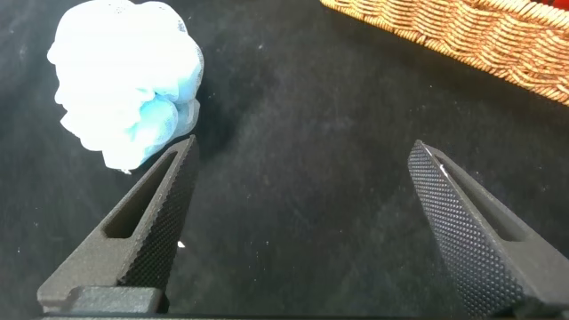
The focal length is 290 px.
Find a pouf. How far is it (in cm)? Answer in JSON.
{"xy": [124, 80], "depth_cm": 22.2}
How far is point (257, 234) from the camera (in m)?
0.244
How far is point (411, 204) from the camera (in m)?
0.215
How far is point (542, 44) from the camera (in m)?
0.182
